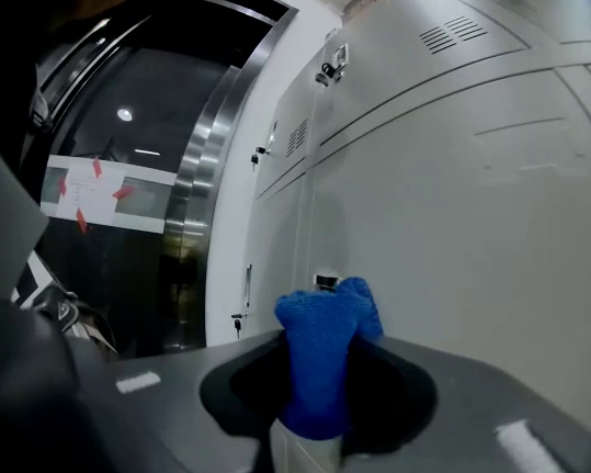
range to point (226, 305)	16.8 inches
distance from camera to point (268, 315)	10.6 inches
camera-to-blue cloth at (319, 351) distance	2.9 inches
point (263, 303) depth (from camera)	11.6 inches
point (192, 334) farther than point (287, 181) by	3.3 inches
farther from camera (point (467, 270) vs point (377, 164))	point (377, 164)
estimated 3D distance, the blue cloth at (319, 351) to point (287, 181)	10.6 inches
